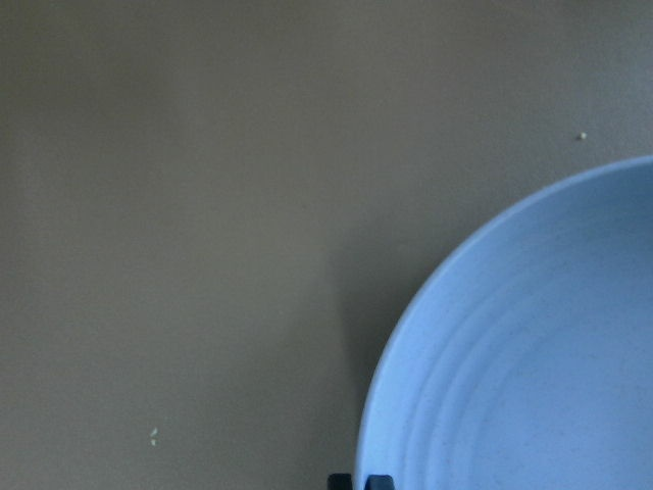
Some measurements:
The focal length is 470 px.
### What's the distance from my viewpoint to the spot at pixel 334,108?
6.7 in.

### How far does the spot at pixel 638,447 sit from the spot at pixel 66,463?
7.7 in.

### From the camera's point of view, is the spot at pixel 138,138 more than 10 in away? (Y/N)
N.

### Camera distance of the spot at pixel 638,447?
6.1 in.

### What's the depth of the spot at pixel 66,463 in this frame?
6.6 in.

